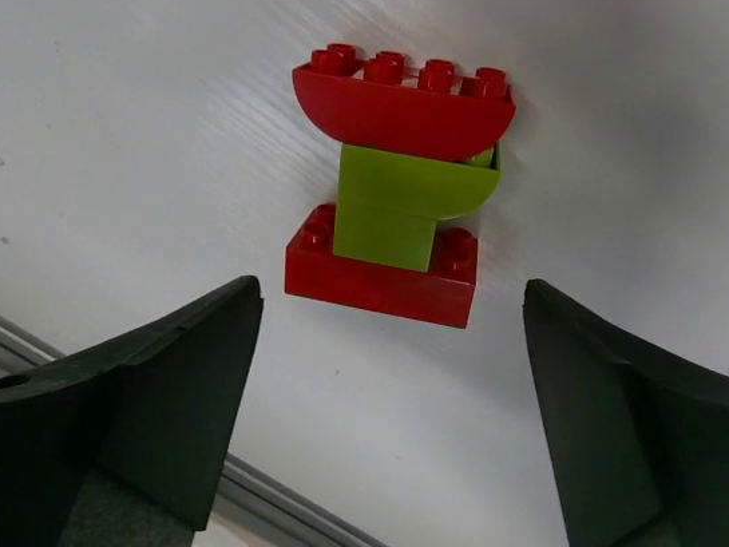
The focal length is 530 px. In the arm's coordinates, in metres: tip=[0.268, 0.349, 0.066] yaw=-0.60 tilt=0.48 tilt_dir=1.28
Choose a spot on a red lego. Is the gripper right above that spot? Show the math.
Red lego: at (430, 119)
Where the gripper would land: (402, 256)
Gap right in the picture ≈ 0.008 m
Gap up in the picture ≈ 0.044 m
Picture right, in the arm's axes = (cos(yaw), sin(yaw)) = (cos(-0.60), sin(-0.60)) = (0.825, -0.565)
Picture up, in the arm's axes = (-sin(yaw), cos(yaw)) = (0.565, 0.825)
Move = gap right · picture right + gap up · picture up = 0.008 · (0.825, -0.565) + 0.044 · (0.565, 0.825) = (0.031, 0.032) m
New position = tip + move = (0.268, 0.349) + (0.031, 0.032) = (0.299, 0.381) m
Distance to move = √(0.031² + 0.032²) = 0.045 m
Lined up (within 0.02 m)? 0.045 ≥ 0.02, so no
